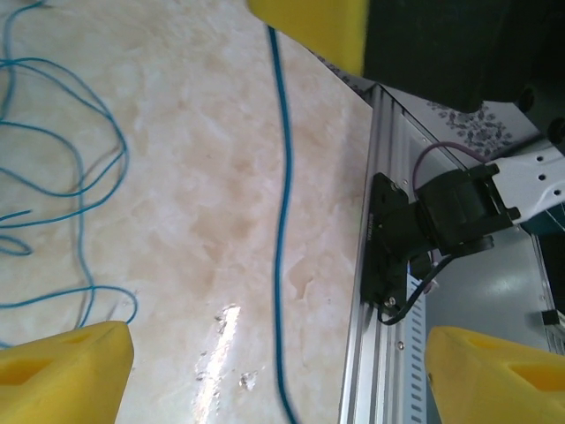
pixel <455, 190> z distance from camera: 348 mm
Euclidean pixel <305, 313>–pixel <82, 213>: 213 mm
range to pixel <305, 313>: 337 mm
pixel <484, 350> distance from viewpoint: 76 mm
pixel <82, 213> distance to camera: 251 mm
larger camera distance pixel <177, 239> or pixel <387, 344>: Pixel <387, 344>
